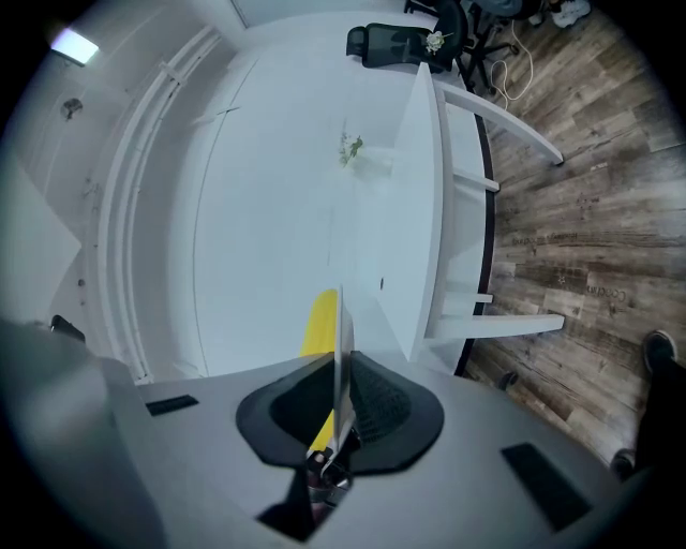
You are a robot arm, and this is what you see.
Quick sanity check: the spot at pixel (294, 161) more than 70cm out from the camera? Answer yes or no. Yes
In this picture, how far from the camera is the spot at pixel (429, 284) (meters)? 0.343m
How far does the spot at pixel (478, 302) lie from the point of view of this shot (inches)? 38.9in
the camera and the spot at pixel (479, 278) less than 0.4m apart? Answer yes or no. No
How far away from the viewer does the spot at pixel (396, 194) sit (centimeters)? 72.4cm
